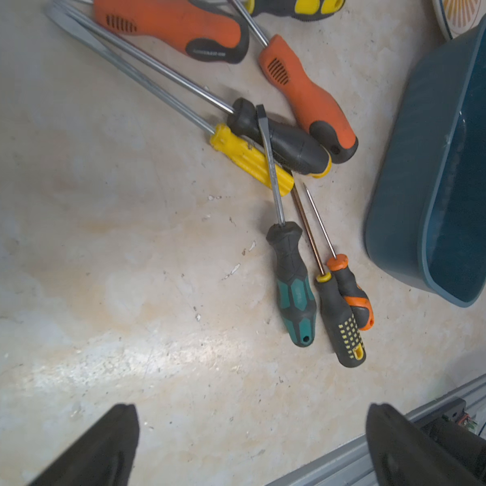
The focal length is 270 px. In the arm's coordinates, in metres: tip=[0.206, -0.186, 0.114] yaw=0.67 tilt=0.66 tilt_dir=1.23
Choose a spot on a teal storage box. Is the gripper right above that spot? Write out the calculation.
Teal storage box: pixel (471, 183)
Where the gripper would land: (157, 319)
Gap right in the image ~ 0.361 m
Gap up in the image ~ 0.098 m
Image right, in the arm's axes = (cos(yaw), sin(yaw)) = (cos(0.67), sin(0.67)) = (0.784, 0.621)
Image up, in the arm's axes = (-sin(yaw), cos(yaw)) = (-0.621, 0.784)
Move = gap right * image right + gap up * image up = 0.361 * (0.784, 0.621) + 0.098 * (-0.621, 0.784) = (0.222, 0.301) m
New position = tip + move = (0.206, -0.186) + (0.222, 0.301) = (0.428, 0.115) m
Distance to move = sqrt(0.222**2 + 0.301**2) = 0.374 m
Lined up (within 0.02 m)? 0.374 >= 0.02, so no
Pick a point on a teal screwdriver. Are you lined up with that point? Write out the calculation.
Teal screwdriver: pixel (284, 233)
Where the gripper would land: (157, 319)
Gap right in the image ~ 0.085 m
Gap up in the image ~ 0.050 m
Image right, in the arm's axes = (cos(yaw), sin(yaw)) = (cos(0.67), sin(0.67)) = (0.784, 0.621)
Image up, in the arm's axes = (-sin(yaw), cos(yaw)) = (-0.621, 0.784)
Move = gap right * image right + gap up * image up = 0.085 * (0.784, 0.621) + 0.050 * (-0.621, 0.784) = (0.036, 0.092) m
New position = tip + move = (0.206, -0.186) + (0.036, 0.092) = (0.242, -0.094) m
Distance to move = sqrt(0.036**2 + 0.092**2) = 0.099 m
Lined up (within 0.02 m)? 0.099 >= 0.02, so no
